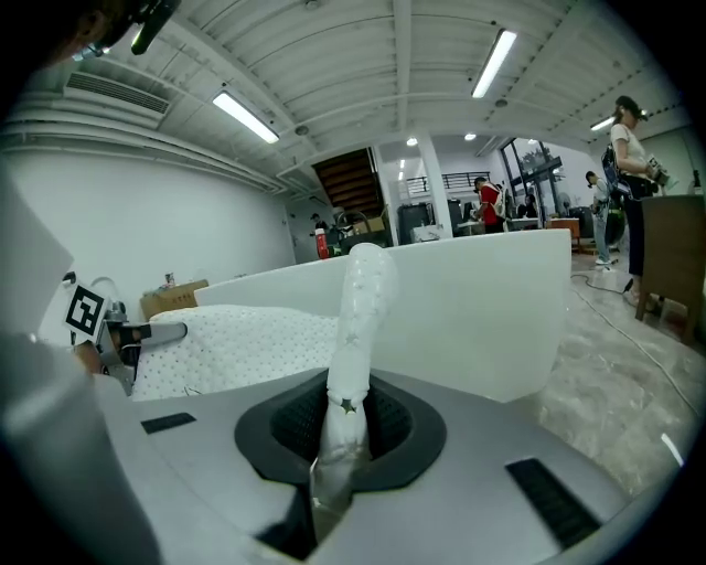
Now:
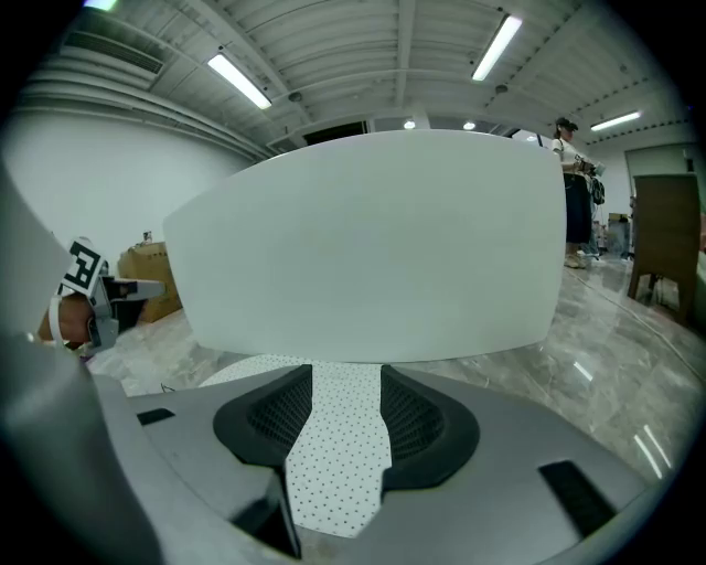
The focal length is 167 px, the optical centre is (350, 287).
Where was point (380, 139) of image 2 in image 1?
[404, 256]
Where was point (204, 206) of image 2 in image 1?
[240, 294]
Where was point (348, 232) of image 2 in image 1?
[376, 334]
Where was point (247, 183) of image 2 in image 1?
[282, 284]
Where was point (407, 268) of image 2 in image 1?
[424, 359]
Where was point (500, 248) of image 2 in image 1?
[503, 336]
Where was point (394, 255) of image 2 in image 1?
[414, 350]
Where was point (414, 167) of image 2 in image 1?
[434, 281]
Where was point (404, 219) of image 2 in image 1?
[423, 325]
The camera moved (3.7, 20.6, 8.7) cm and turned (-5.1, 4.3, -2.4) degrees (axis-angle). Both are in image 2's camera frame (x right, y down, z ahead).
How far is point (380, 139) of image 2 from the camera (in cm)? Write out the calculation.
In image 1: (404, 256)
Lens distortion: too large to triangulate
Estimated depth ≈ 27.5 cm
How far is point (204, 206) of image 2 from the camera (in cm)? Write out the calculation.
In image 1: (240, 294)
Lens distortion: too large to triangulate
Estimated depth ≈ 37.8 cm
